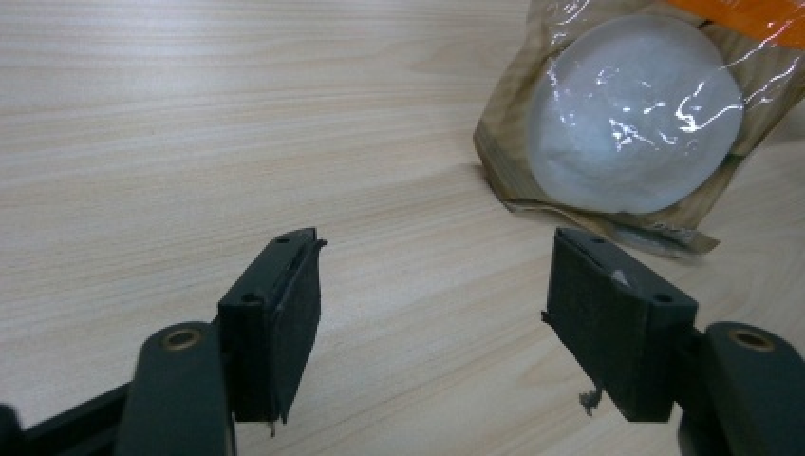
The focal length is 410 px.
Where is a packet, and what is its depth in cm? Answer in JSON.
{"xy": [631, 114], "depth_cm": 18.1}
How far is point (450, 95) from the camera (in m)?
0.243
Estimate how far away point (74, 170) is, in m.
0.146
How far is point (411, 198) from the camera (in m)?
0.188
